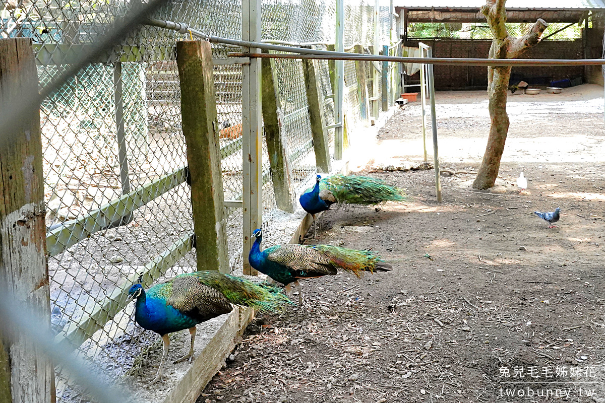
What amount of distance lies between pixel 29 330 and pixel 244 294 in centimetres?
208

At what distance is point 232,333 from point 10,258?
83.1 inches

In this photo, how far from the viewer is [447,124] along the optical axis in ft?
44.9

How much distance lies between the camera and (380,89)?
1616 cm

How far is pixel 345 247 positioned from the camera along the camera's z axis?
506cm

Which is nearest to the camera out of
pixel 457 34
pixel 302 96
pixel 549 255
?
pixel 549 255

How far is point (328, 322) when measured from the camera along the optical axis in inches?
143

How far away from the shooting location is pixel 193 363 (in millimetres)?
2701

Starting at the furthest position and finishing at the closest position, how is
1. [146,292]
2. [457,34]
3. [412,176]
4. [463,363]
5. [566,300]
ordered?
[457,34] → [412,176] → [566,300] → [463,363] → [146,292]

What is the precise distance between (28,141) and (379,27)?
44.1 ft

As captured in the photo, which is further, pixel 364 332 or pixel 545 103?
pixel 545 103

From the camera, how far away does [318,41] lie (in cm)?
710

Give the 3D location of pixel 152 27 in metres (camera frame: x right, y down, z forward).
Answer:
(-0.68, -0.79, 2.50)

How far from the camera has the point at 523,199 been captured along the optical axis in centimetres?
662

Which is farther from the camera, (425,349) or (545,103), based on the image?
(545,103)

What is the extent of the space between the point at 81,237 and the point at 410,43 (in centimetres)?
2414

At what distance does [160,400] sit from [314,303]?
1727mm

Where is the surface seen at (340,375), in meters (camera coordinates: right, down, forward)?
(0.21, 0.95, 3.00)

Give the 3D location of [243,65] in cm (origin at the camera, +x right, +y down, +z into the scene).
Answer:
(-40, -93, 378)

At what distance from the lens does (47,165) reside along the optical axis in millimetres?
6164

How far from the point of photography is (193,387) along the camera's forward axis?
2.74m

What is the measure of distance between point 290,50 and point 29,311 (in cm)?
233

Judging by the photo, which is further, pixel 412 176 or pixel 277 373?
pixel 412 176
